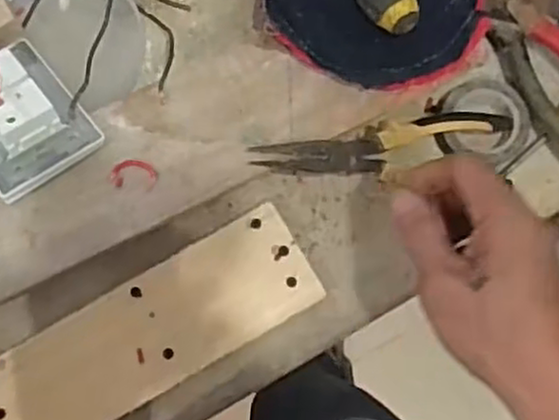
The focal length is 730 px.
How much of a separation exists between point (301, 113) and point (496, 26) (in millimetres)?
173

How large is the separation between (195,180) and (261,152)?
0.050 m

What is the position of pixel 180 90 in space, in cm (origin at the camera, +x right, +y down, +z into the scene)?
(-7.0, -8.3, 50.3)

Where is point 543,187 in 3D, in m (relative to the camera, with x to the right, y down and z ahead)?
(0.195, -0.018, 0.573)

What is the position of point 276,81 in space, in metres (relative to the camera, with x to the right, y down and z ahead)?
(-0.003, -0.091, 0.513)

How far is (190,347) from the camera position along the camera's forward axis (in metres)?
0.511

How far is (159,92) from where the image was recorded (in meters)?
0.499

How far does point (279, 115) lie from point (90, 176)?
0.138 meters

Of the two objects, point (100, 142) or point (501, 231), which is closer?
point (501, 231)

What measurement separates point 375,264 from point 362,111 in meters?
0.114

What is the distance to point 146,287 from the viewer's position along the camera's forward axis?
1.693ft

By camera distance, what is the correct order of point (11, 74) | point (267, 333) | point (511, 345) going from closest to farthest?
point (511, 345) → point (11, 74) → point (267, 333)

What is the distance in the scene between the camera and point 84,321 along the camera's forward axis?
20.09 inches

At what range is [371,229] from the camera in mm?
556

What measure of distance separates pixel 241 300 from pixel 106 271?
0.347 feet

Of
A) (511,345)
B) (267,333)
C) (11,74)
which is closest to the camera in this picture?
(511,345)

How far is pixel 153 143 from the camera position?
496 millimetres

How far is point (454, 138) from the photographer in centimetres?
54.5

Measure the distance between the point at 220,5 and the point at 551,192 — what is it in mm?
289

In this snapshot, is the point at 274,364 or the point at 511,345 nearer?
the point at 511,345

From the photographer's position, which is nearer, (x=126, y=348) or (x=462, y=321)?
(x=462, y=321)

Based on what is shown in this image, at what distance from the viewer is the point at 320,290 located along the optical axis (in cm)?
52.8

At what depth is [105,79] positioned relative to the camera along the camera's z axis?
51.3 centimetres
